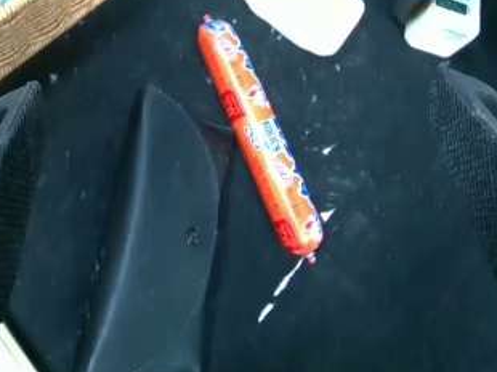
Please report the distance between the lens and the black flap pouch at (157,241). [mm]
About 280 millimetres from the camera.
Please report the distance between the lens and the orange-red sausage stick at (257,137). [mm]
About 327 millimetres from the camera.
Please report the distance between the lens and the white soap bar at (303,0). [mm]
About 394 millimetres from the camera.
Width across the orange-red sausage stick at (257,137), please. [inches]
I'd say 1 inch.
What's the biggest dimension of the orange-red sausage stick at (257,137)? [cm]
Around 17 centimetres long.
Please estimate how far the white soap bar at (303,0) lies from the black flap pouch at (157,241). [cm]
22 centimetres or so.
